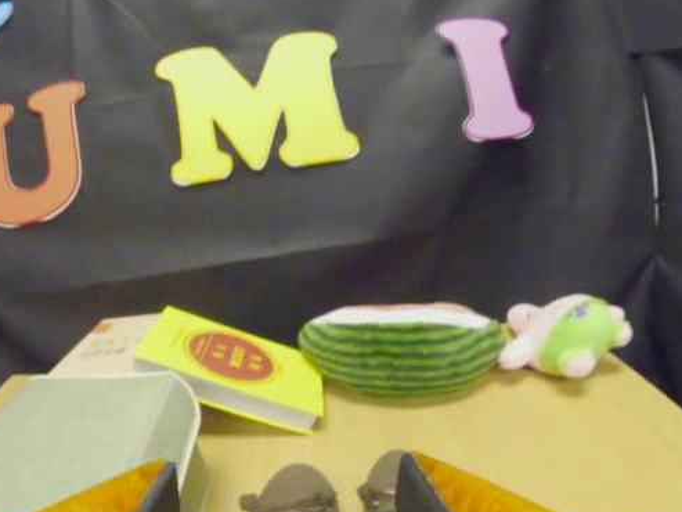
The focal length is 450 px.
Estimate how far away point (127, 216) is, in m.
0.837
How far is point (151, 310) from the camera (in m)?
0.875
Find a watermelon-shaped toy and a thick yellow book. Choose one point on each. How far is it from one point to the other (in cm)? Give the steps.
Watermelon-shaped toy: at (394, 350), depth ≈ 55.8 cm
Thick yellow book: at (252, 375), depth ≈ 59.9 cm
Offset across the image ≈ 19.2 cm
Depth offset = 59.9 − 55.8 = 4.1 cm
Straight-line distance = √(offset across the image² + depth offset²) = √(19.2² + 4.1²) = 19.6 cm
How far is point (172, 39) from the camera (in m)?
0.764
